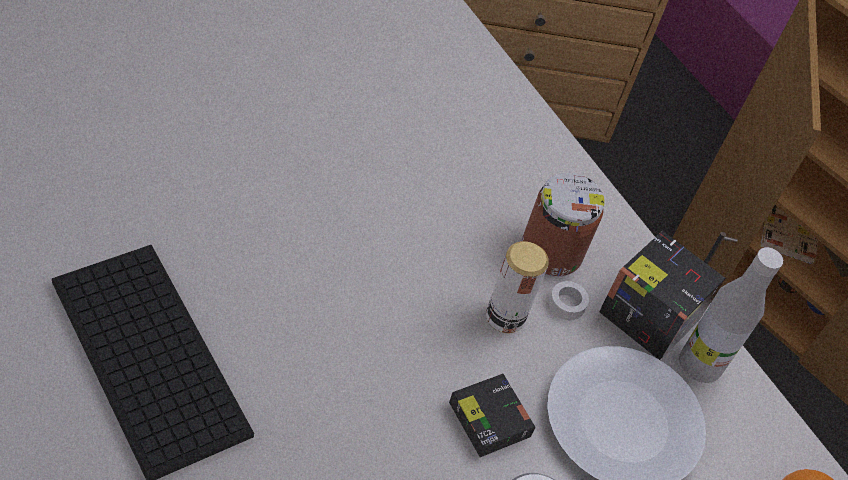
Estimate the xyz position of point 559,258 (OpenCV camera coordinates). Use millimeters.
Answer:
(179, 24, 1491)

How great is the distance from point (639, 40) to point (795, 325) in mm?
755

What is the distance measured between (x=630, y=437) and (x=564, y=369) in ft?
0.38

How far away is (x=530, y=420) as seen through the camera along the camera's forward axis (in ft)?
4.44

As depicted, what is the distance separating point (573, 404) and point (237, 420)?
41.3cm

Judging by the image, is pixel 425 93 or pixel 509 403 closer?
pixel 509 403

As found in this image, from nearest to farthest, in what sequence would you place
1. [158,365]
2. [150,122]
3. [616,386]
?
[158,365] < [616,386] < [150,122]

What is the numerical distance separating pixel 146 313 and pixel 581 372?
1.790 ft

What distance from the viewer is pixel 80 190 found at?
1493mm

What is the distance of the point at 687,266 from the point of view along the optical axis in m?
1.45

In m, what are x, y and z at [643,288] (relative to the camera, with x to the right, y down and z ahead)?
(0.276, 0.061, 1.416)

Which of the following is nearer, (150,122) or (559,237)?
(559,237)

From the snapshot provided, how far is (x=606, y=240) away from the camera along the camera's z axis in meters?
1.58

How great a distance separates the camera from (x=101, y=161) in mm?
1528

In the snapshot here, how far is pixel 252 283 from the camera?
144.4 centimetres

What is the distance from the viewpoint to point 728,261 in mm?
2157

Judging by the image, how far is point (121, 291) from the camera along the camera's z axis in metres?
1.39

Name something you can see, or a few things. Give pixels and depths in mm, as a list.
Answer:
- box (491,415): 1349 mm
